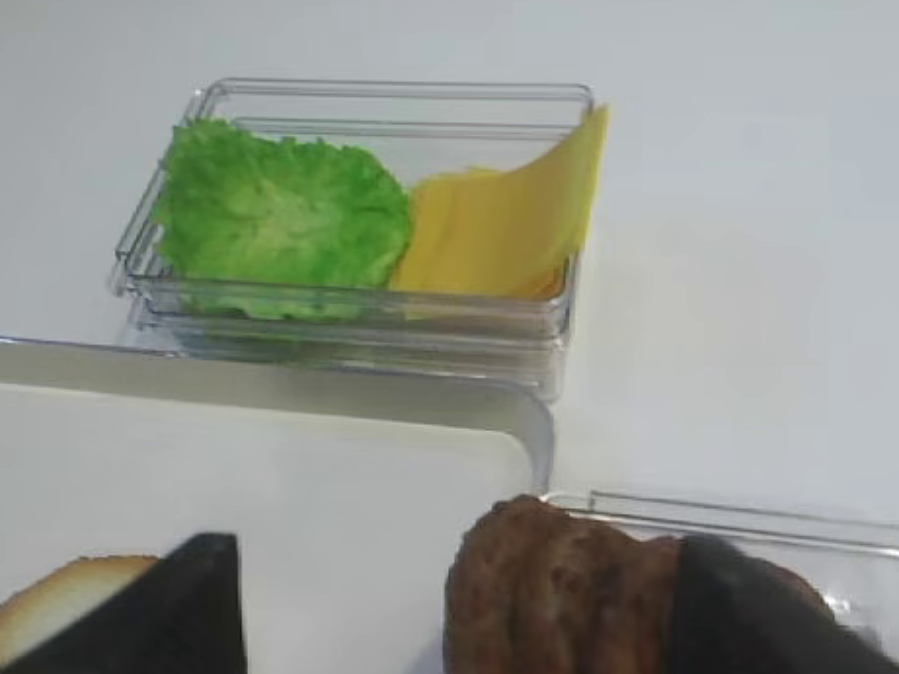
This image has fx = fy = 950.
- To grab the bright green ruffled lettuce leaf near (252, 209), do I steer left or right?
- Left.
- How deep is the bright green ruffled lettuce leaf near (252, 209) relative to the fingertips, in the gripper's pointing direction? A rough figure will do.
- 0.35 meters.
